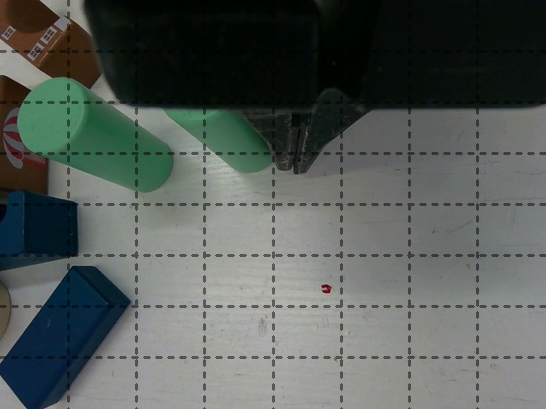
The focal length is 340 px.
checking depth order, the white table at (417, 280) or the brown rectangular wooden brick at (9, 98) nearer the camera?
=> The white table, by the look of it.
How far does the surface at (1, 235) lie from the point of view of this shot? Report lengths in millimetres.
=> I'd say 147 millimeters.
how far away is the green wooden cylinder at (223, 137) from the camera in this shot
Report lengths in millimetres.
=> That's 124 millimeters.
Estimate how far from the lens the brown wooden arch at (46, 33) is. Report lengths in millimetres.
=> Roughly 165 millimeters.
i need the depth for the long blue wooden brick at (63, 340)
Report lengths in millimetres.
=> Somewhere near 148 millimeters.
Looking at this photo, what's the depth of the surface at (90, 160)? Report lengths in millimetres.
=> Approximately 126 millimeters.
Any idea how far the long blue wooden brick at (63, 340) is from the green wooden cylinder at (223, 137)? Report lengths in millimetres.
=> Approximately 117 millimeters.
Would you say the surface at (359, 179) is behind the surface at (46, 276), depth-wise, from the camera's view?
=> no
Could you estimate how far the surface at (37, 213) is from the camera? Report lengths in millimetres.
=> 153 millimeters from the camera.
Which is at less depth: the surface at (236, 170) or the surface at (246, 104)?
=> The surface at (246, 104) is closer.
